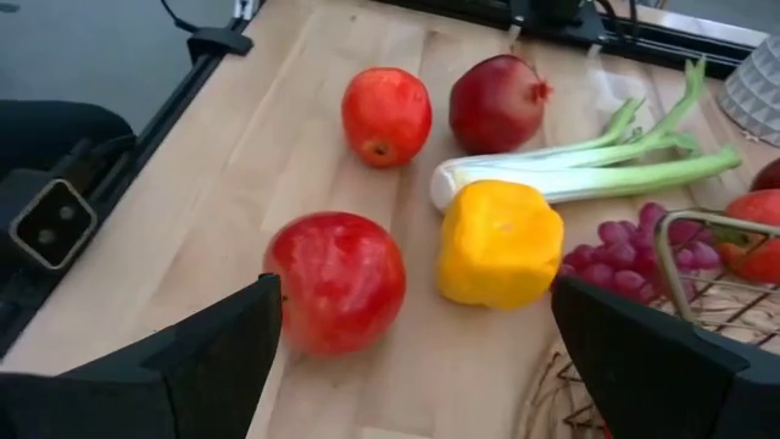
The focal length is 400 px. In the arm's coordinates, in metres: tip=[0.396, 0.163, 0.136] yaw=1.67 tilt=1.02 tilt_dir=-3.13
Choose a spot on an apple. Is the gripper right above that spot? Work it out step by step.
Apple: pixel (335, 281)
Where the gripper would land: (371, 411)
Offset right in the image ~ -0.025 m
Offset up in the image ~ 0.047 m
Image right, in the arm's axes = (cos(yaw), sin(yaw)) = (cos(1.67), sin(1.67)) = (-0.099, 0.995)
Image up, in the arm's axes = (-sin(yaw), cos(yaw)) = (-0.995, -0.099)
Move = offset right * image right + offset up * image up = -0.025 * (-0.099, 0.995) + 0.047 * (-0.995, -0.099) = (-0.044, -0.030) m
Target = tip + move = (0.396, 0.163) + (-0.044, -0.030) = (0.352, 0.133) m
Distance to move = sqrt((-0.044)**2 + (-0.030)**2) = 0.053 m
Lined up (within 0.02 m)? 0.053 >= 0.02, so no
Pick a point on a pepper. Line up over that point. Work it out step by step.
Pepper: pixel (500, 242)
Where the gripper would land: (371, 411)
Offset right in the image ~ 0.064 m
Offset up in the image ~ 0.075 m
Image right, in the arm's axes = (cos(yaw), sin(yaw)) = (cos(1.67), sin(1.67)) = (-0.099, 0.995)
Image up, in the arm's axes = (-sin(yaw), cos(yaw)) = (-0.995, -0.099)
Move = offset right * image right + offset up * image up = 0.064 * (-0.099, 0.995) + 0.075 * (-0.995, -0.099) = (-0.081, 0.056) m
Target = tip + move = (0.396, 0.163) + (-0.081, 0.056) = (0.315, 0.219) m
Distance to move = sqrt((-0.081)**2 + 0.056**2) = 0.098 m
Lined up to begin with (within 0.02 m)? 0.098 >= 0.02, so no
